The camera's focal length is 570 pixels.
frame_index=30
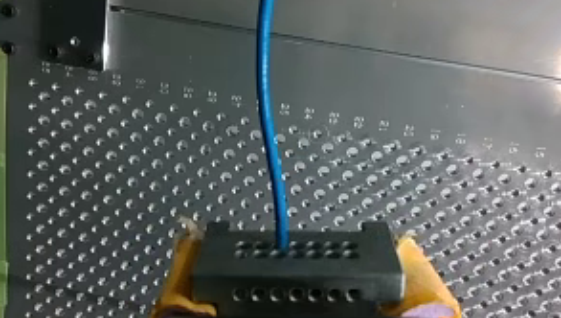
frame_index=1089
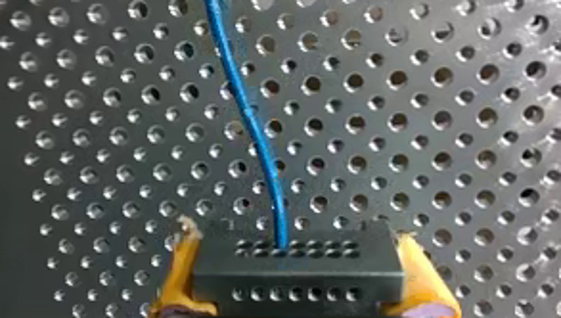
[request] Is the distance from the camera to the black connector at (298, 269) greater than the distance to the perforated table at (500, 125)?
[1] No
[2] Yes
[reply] 1
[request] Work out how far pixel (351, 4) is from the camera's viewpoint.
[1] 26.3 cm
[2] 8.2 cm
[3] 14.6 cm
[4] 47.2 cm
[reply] 1
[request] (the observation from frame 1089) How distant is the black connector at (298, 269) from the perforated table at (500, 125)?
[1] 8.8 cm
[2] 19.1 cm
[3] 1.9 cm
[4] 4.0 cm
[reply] 2
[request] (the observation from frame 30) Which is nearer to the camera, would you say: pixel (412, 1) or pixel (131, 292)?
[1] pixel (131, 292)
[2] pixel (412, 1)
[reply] 2
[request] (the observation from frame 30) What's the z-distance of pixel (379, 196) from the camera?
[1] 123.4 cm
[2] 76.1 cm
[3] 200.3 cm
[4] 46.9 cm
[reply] 4
